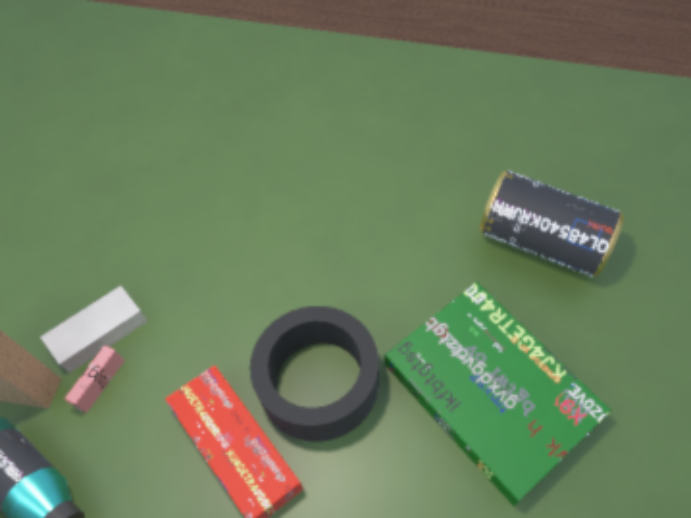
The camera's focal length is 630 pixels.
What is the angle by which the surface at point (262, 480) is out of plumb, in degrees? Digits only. 90
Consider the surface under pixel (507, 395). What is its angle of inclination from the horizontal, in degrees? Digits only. 0
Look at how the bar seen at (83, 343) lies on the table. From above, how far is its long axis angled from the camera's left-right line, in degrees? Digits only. 39
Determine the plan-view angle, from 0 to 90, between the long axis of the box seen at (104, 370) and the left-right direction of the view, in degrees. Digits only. 63
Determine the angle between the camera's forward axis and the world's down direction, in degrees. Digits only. 32
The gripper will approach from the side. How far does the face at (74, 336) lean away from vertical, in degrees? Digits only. 90
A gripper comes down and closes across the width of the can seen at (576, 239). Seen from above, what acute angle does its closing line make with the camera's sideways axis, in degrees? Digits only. 58
